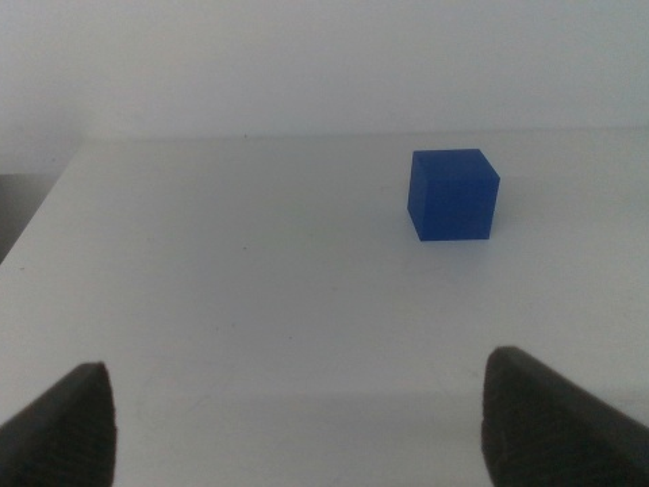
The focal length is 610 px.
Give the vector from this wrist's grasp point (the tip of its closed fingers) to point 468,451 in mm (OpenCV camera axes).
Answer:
(74, 70, 185)

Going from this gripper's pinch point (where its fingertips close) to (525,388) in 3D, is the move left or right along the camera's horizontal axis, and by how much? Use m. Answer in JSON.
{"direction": "right", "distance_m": 0.036}

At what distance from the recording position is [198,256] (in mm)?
449

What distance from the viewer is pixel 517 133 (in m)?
0.650

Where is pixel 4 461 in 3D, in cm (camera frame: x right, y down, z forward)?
(-4.3, 2.9, 8.0)

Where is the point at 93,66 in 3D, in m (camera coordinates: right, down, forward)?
(-0.223, -0.171, 0.583)

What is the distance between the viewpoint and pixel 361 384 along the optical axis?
34.2cm

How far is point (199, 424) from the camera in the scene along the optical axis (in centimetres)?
31.6

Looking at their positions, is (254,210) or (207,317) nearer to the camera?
(207,317)

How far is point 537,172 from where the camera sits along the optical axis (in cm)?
57.2

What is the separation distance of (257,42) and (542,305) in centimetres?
35.5

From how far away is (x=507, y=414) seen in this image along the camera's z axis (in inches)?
4.31

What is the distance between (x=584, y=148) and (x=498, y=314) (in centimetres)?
29.7

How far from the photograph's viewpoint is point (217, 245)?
1.514 feet

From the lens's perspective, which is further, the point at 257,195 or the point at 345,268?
the point at 257,195

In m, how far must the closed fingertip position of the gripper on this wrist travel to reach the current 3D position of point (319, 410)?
0.213

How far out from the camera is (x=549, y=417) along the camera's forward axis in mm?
95

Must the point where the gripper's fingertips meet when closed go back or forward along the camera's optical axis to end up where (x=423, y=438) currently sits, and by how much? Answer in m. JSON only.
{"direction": "forward", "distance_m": 0.190}

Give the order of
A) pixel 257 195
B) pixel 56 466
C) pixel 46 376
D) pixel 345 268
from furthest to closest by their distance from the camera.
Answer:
pixel 257 195 > pixel 345 268 > pixel 46 376 > pixel 56 466

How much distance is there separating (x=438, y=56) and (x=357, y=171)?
0.140m

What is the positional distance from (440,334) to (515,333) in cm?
4.5

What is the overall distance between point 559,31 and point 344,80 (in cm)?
20.5

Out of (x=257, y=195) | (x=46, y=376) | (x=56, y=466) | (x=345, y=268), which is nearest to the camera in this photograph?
(x=56, y=466)

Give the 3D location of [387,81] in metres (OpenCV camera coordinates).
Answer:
(0.062, -0.160, 0.612)

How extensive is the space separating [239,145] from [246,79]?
0.068 m

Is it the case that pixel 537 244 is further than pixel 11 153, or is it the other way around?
pixel 11 153

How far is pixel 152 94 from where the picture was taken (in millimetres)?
601
